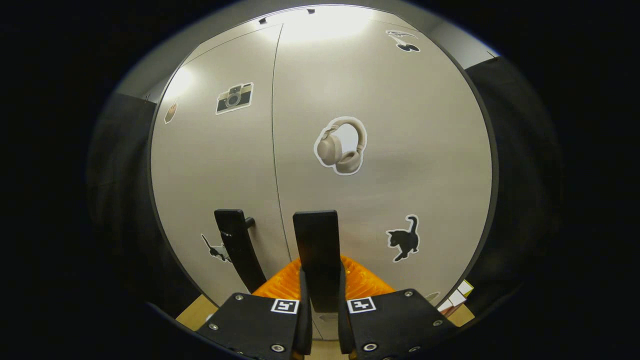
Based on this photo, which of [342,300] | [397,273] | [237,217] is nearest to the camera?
[342,300]

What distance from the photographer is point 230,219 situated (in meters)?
0.120

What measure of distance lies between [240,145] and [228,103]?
7.4 cm

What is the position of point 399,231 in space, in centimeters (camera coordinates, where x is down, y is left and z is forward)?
(5.9, -8.5, 15.3)

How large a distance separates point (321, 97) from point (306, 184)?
106 mm

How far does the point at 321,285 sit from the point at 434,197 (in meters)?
0.153

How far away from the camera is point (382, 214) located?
0.501 ft

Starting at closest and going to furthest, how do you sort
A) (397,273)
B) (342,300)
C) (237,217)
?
(342,300)
(237,217)
(397,273)

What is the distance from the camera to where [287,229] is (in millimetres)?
163

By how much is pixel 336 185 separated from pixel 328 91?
4.48 inches

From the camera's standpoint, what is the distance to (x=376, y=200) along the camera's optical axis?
0.151 meters

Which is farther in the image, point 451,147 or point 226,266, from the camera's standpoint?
point 226,266

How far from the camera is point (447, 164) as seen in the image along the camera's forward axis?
140 millimetres

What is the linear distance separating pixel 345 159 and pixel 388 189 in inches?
2.15

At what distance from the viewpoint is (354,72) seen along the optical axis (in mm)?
141

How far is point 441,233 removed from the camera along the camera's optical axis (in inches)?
5.84

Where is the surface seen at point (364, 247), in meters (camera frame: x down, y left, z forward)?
(0.079, -0.048, 0.158)

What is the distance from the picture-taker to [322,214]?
4.31 inches

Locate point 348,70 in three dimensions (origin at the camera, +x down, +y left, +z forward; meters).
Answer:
(-0.150, -0.032, 0.141)

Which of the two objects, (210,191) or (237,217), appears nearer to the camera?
(237,217)

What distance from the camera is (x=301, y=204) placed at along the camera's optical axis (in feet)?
0.524

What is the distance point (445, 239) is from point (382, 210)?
11.0cm
